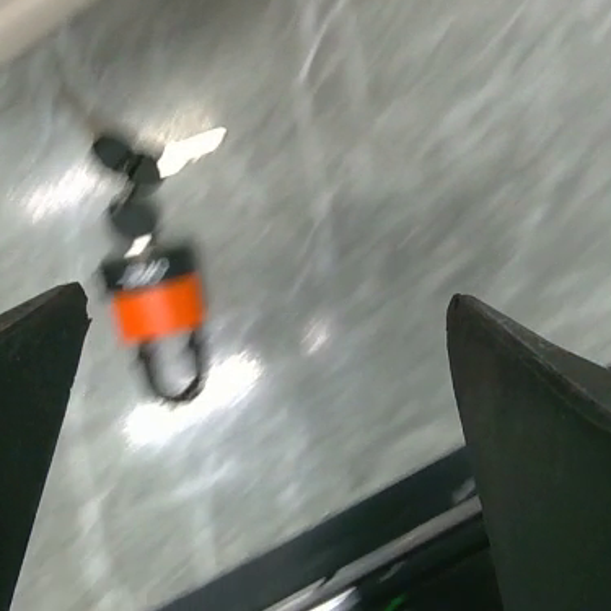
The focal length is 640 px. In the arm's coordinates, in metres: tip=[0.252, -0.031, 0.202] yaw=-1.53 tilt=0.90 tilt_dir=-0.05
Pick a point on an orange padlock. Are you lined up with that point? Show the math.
Orange padlock: pixel (155, 308)
Spot straight below the gripper: (242, 267)
Offset right in the picture ≈ -0.042 m
Offset up in the picture ≈ -0.019 m
Picture right, in the arm's axes = (cos(yaw), sin(yaw)) = (cos(-1.53), sin(-1.53)) = (0.041, -0.999)
Picture up, in the arm's axes = (-sin(yaw), cos(yaw)) = (0.999, 0.041)
Move = offset right × picture right + offset up × picture up = -0.042 × (0.041, -0.999) + (-0.019) × (0.999, 0.041) = (-0.021, 0.041) m
Goal = tip + move = (0.252, -0.031) + (-0.021, 0.041) = (0.231, 0.010) m
Length of the move = √((-0.021)² + 0.041²) = 0.046 m
Lined up (within 0.02 m)? 0.046 ≥ 0.02, so no
